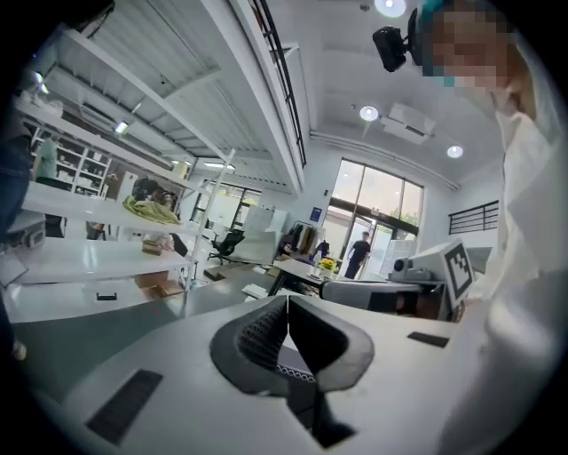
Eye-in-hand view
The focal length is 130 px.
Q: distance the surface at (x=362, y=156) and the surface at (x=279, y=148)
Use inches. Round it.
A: Roughly 154 in
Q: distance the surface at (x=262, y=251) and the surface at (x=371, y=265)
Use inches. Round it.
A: Roughly 145 in
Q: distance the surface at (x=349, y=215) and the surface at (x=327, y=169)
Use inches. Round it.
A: Roughly 73 in
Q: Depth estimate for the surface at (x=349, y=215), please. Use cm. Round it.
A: Roughly 450 cm
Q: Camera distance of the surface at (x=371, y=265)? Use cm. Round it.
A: Roughly 408 cm
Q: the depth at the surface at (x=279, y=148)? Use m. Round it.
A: Roughly 2.18 m
